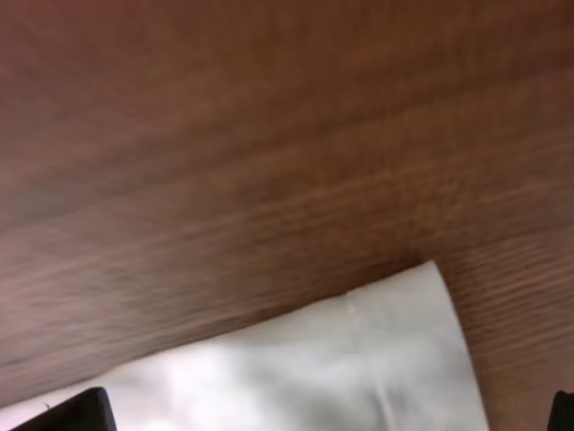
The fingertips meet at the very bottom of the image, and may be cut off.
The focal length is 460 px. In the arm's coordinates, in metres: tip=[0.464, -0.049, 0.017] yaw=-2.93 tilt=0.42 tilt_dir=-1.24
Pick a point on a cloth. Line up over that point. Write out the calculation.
Cloth: pixel (319, 406)
Going straight down, the gripper lands at: (346, 371)
Offset right in the picture ≈ -0.008 m
Offset up in the picture ≈ -0.010 m
Picture right, in the arm's axes = (cos(yaw), sin(yaw)) = (cos(-2.93), sin(-2.93)) = (-0.978, -0.210)
Picture up, in the arm's axes = (-sin(yaw), cos(yaw)) = (0.210, -0.978)
Move = offset right × picture right + offset up × picture up = -0.008 × (-0.978, -0.210) + (-0.010) × (0.210, -0.978) = (0.006, 0.011) m
Goal = tip + move = (0.464, -0.049) + (0.006, 0.011) = (0.470, -0.038) m
Length of the move = √(0.006² + 0.011²) = 0.013 m
Already lined up (within 0.02 m)? 0.013 < 0.02, so yes
